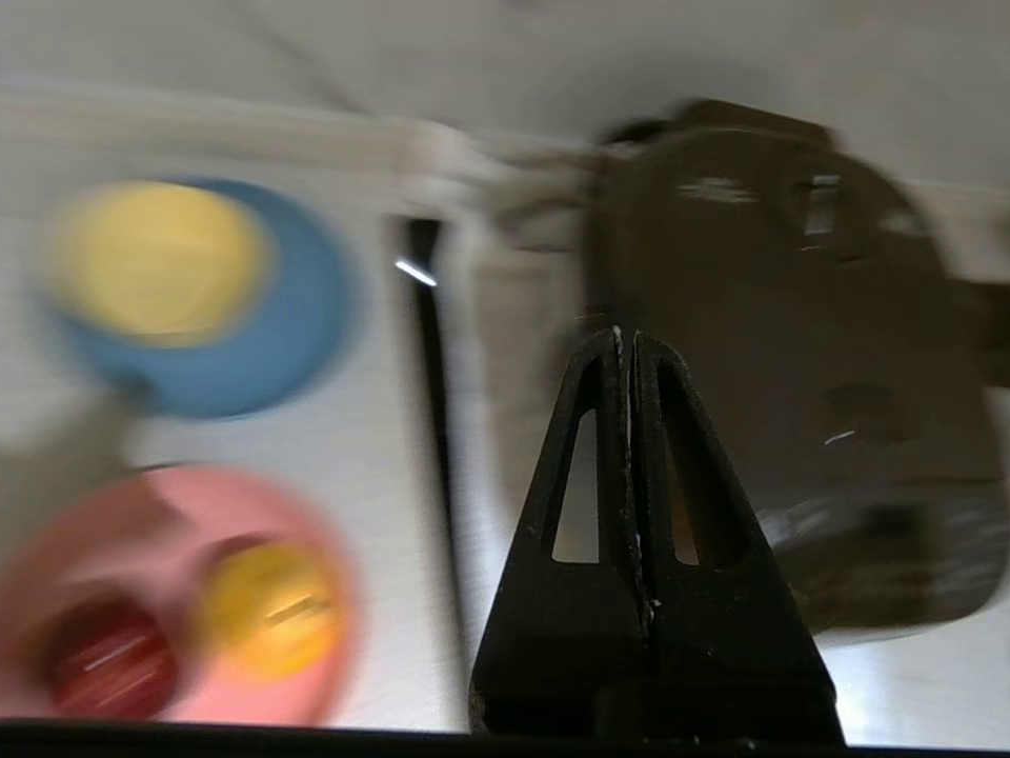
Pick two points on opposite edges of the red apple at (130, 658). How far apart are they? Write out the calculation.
Actual size ~ 6.1 cm
Opposite edges: (48, 656), (177, 660)
Size in the image = sqrt((177 - 48)**2 + (660 - 656)**2) = 129 px
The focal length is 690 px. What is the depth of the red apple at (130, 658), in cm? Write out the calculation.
Distance from the camera = focal length * actual size / size in the image = 690 * 6.1 / 129 = 32.6 cm
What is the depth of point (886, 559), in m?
0.364
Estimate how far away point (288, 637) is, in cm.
37.7
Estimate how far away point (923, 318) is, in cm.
44.6
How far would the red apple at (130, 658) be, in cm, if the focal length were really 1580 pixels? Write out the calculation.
Distance from the camera = focal length * actual size / size in the image = 1580 * 6.1 / 129 = 74.7 cm
